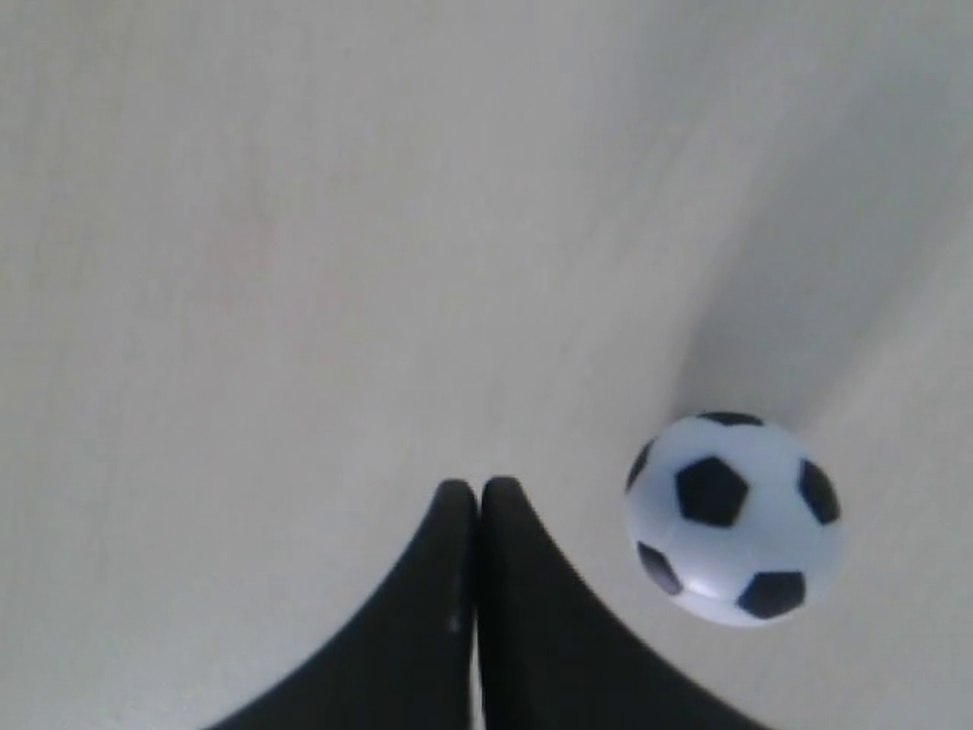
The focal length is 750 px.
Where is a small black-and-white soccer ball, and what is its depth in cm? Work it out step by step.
Position in the image: (735, 517)
Edge pixels: (641, 563), (823, 472)
Apparent span = √((823 − 641)² + (563 − 472)²) = 203 px
True span ≈ 3.2 cm
Depth = focal length × true span ÷ apparent span = 750 × 3.2 ÷ 203 = 11.8 cm
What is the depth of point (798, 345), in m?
0.139
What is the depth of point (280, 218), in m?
0.134
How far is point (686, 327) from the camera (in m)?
0.138
